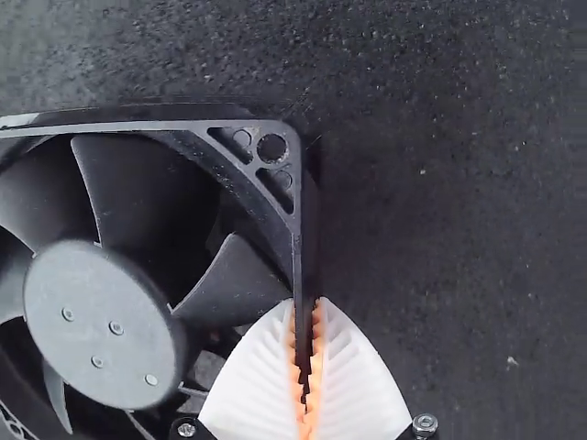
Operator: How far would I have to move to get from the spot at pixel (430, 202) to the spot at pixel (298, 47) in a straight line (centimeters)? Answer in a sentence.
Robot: The real-world distance between the spot at pixel (430, 202) and the spot at pixel (298, 47) is approximately 6 centimeters.
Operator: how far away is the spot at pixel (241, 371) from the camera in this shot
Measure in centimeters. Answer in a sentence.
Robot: The depth of the spot at pixel (241, 371) is 12 centimeters.
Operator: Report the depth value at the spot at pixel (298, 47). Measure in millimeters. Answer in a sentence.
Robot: Relative to the camera, the spot at pixel (298, 47) sits at a depth of 132 millimeters.
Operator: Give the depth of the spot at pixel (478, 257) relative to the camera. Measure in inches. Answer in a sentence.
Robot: The z-distance from the camera to the spot at pixel (478, 257) is 6 inches.
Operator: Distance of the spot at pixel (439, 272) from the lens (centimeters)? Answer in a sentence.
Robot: The spot at pixel (439, 272) is at a depth of 15 centimeters.
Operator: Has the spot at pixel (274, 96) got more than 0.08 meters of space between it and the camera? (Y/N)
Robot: Y.
